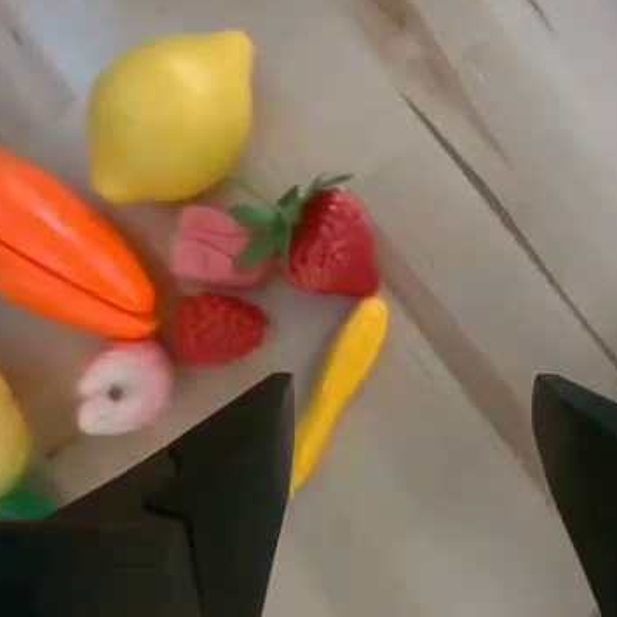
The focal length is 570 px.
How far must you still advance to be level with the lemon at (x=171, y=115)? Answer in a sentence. Moving straight along its axis, the tool tip reaches the level of the lemon at (x=171, y=115) after 0.069 metres.
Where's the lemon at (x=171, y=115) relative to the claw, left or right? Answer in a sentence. Horizontally, the lemon at (x=171, y=115) is offset from the gripper to the left.
